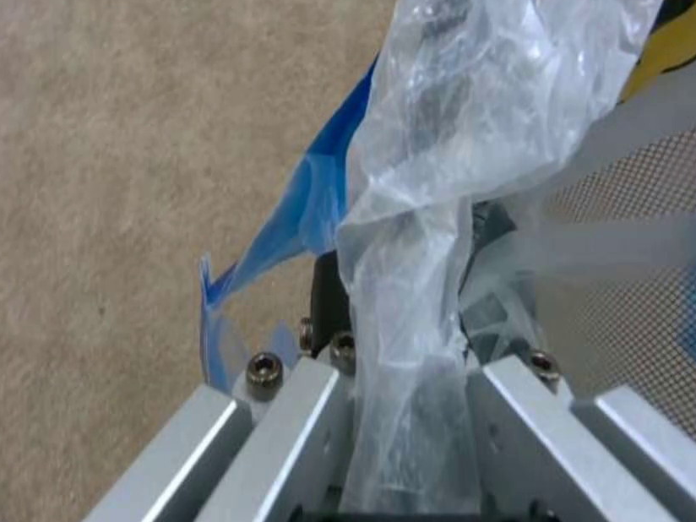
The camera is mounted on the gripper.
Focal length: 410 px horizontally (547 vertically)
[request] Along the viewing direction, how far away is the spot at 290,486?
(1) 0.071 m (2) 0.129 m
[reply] (1) 0.071 m
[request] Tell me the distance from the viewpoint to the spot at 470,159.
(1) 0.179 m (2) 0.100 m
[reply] (2) 0.100 m
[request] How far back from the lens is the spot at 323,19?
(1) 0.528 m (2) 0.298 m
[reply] (1) 0.528 m
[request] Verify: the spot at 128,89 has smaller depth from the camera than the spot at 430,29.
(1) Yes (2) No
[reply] (2) No
